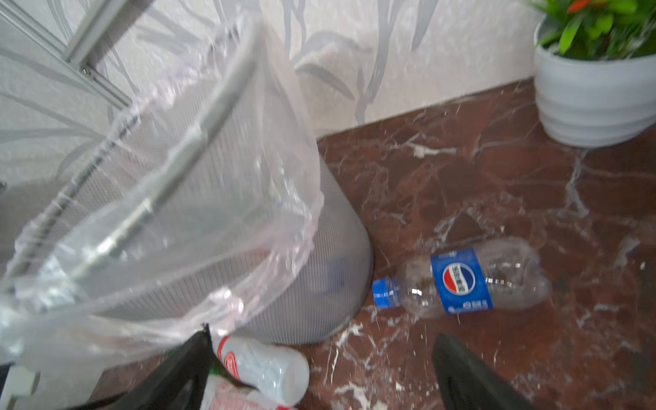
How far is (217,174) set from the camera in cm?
12.0

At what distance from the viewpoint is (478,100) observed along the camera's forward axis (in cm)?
39.5

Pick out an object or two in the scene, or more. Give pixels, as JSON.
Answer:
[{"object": "clear blue-labelled bottle", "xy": [461, 283]}]

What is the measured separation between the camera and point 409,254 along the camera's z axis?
1.053 feet

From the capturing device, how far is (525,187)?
29.6 centimetres

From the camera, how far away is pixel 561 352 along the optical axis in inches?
8.42

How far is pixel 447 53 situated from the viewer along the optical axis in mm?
394

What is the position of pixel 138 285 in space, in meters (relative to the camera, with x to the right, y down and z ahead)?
(-0.093, 0.037, 0.112)

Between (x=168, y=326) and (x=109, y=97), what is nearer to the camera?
(x=168, y=326)

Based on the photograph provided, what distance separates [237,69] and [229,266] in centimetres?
10.8

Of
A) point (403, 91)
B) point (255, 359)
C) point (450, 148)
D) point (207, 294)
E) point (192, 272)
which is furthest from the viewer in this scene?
point (403, 91)

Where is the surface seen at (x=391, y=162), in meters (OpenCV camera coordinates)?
(0.110, -0.069, 0.418)

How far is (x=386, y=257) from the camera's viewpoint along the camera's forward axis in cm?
33.5

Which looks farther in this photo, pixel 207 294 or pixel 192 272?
pixel 207 294

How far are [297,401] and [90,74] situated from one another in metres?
0.83

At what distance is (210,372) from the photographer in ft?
1.17

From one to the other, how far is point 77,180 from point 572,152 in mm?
561

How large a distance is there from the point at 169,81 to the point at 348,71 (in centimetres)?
30.7
